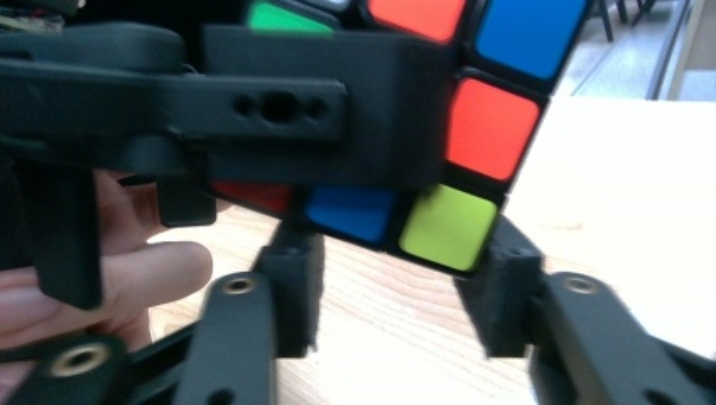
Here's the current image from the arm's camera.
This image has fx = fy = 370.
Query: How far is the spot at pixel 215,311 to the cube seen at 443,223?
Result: 50mm
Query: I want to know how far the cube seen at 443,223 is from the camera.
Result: 75mm
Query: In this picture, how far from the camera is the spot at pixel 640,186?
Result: 283mm
